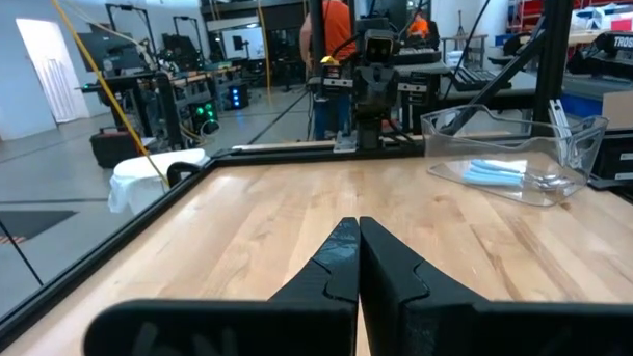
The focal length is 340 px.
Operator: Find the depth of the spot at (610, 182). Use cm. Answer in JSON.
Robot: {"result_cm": 51.8}
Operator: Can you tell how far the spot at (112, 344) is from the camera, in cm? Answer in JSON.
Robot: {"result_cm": 3.7}
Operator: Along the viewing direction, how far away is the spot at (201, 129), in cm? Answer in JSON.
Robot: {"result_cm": 407.8}
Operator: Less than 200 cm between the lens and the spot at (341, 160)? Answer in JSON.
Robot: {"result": true}
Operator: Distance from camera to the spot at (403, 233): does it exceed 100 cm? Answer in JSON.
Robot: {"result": false}
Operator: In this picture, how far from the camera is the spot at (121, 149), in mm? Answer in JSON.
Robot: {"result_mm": 3736}
